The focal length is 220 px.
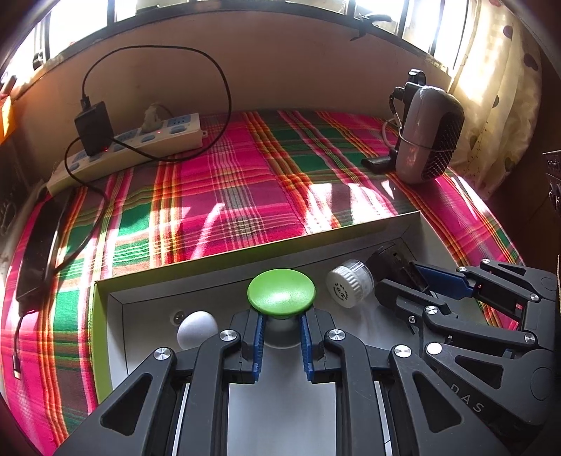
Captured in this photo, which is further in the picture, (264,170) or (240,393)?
(264,170)

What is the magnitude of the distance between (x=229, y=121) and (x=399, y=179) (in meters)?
0.266

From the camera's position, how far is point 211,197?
19.0 cm

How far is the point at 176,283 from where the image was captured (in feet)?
0.386

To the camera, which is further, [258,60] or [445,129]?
[258,60]

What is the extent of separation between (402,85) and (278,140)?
1.243ft

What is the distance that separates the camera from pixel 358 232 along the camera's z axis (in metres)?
0.141

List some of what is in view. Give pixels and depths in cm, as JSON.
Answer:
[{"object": "white box", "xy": [350, 238], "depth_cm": 14.4}, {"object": "small white ball", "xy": [196, 329], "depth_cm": 9.7}]

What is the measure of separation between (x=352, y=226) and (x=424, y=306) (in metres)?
0.067

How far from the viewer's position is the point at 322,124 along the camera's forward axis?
1.065ft

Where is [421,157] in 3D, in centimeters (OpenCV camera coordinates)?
(16.1, -9.2, 19.6)

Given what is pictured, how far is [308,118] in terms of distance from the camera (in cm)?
33.6

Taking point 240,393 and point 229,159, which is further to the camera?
point 229,159

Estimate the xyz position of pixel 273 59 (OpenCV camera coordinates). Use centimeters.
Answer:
(-1.1, -30.1, 27.2)

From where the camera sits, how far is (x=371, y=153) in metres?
0.281

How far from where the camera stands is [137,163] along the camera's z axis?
0.217 m

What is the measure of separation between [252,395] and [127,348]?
8.5 centimetres

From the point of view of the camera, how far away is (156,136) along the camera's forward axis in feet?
0.715
